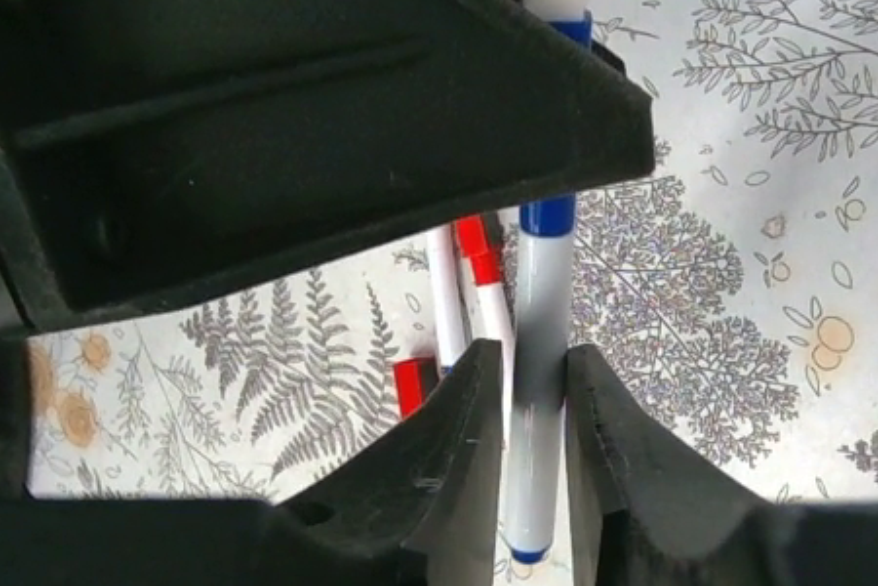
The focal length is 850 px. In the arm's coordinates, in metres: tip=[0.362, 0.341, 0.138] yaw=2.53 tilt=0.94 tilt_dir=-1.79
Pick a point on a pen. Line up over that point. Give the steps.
Pen: at (535, 329)
Spot straight below the gripper: (534, 361)
Gap right in the picture ≈ 0.004 m
Gap up in the picture ≈ 0.006 m
Picture right, in the arm's axes = (cos(yaw), sin(yaw)) = (cos(2.53), sin(2.53)) = (-0.819, 0.574)
Picture up, in the arm's axes = (-sin(yaw), cos(yaw)) = (-0.574, -0.819)
Move = gap right × picture right + gap up × picture up = 0.004 × (-0.819, 0.574) + 0.006 × (-0.574, -0.819) = (-0.007, -0.003) m
Target = tip + move = (0.362, 0.341) + (-0.007, -0.003) = (0.355, 0.338) m
Distance to move = √((-0.007)² + (-0.003)²) = 0.008 m
Already lined up (within 0.02 m)? 0.008 < 0.02, so yes
